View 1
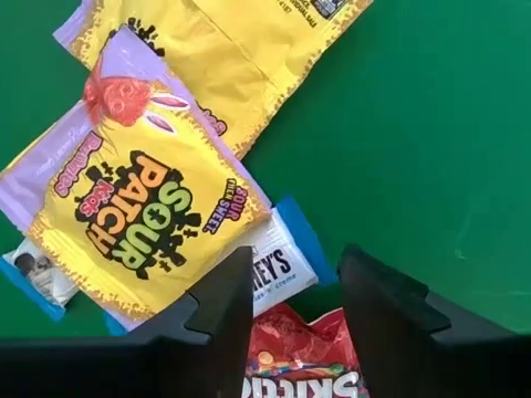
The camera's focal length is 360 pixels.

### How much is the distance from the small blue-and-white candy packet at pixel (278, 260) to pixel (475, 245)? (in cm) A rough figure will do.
approximately 7 cm

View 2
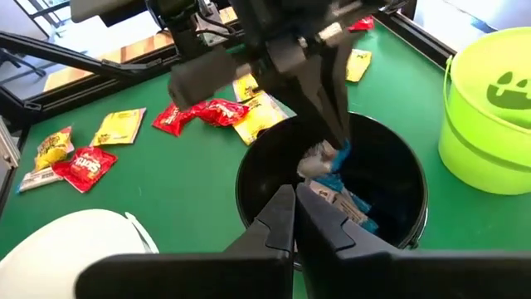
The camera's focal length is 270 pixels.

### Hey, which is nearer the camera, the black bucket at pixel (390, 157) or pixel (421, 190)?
pixel (421, 190)

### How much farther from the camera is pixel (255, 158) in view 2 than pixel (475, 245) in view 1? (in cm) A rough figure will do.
13 cm

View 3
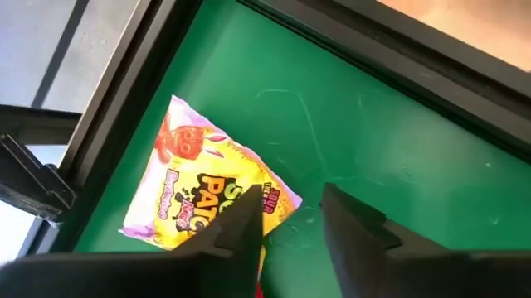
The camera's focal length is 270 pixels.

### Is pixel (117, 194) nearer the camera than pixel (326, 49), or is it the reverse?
pixel (326, 49)

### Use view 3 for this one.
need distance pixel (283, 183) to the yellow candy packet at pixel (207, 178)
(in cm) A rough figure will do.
approximately 3 cm

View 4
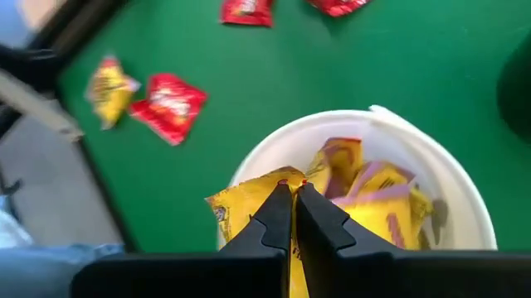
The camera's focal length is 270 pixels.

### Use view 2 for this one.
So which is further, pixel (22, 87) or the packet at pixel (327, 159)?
pixel (22, 87)

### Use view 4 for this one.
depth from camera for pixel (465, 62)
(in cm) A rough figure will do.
approximately 24 cm

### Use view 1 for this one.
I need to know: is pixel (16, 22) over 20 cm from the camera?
no

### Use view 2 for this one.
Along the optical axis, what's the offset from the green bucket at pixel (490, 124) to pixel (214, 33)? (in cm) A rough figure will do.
approximately 31 cm

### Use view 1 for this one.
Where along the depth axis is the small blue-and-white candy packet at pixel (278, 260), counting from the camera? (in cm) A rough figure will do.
approximately 12 cm

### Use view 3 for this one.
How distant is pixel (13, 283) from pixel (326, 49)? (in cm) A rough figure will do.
approximately 12 cm

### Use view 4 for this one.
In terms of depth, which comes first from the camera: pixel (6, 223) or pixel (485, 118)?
pixel (485, 118)

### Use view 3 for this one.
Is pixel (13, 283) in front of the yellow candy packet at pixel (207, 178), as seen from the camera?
yes

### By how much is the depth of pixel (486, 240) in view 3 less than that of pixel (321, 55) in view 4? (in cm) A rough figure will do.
18 cm

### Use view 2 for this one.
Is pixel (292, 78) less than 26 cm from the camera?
yes

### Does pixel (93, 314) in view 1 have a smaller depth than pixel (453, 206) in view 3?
no

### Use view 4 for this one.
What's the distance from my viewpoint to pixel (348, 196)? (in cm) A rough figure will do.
approximately 17 cm

